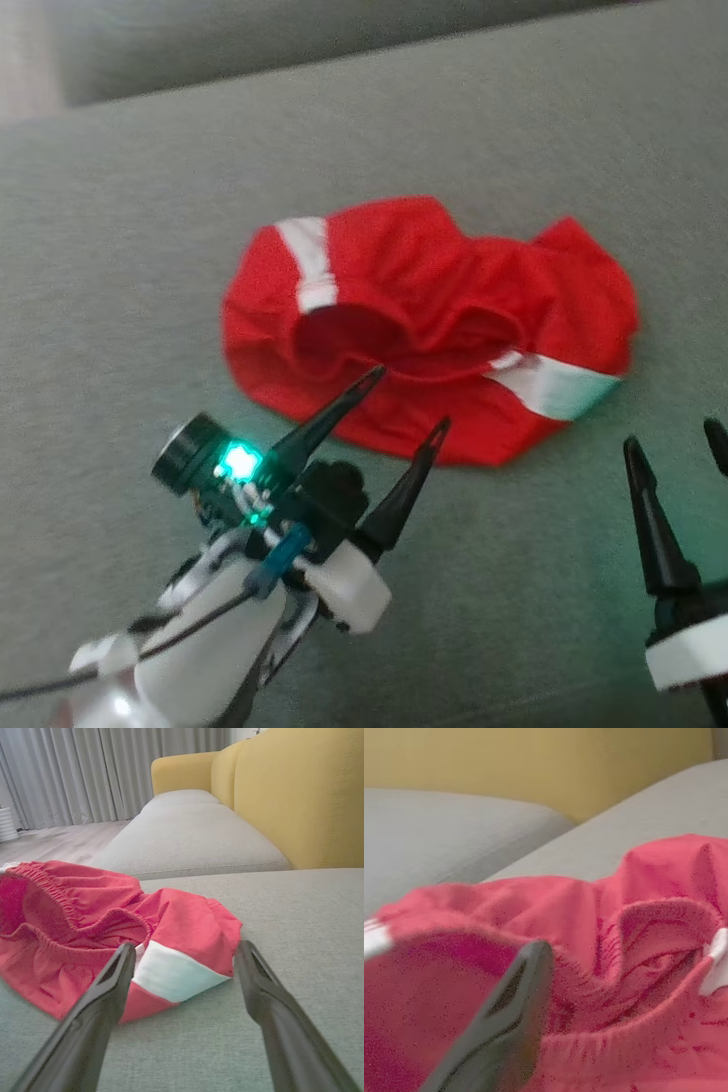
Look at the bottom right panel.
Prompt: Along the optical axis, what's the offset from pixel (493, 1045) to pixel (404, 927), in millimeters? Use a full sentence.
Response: The additional distance from the camera to pixel (404, 927), beyond pixel (493, 1045), is 62mm.

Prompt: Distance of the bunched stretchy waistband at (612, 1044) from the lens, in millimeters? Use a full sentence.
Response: In camera coordinates, the bunched stretchy waistband at (612, 1044) has a depth of 151mm.

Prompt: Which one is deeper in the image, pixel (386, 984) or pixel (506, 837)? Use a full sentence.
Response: Comparing pixel (386, 984) and pixel (506, 837), the more distant object is pixel (506, 837).

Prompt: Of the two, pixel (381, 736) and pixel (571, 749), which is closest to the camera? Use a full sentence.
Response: Weighing pixel (381, 736) against pixel (571, 749) for camera distance, the nearer is pixel (571, 749).

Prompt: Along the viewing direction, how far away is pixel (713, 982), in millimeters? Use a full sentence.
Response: The camera's distance to pixel (713, 982) comes out to 187mm.

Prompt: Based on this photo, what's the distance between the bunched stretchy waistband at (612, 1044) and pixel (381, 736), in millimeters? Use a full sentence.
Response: The distance from the bunched stretchy waistband at (612, 1044) to pixel (381, 736) is 1153mm.

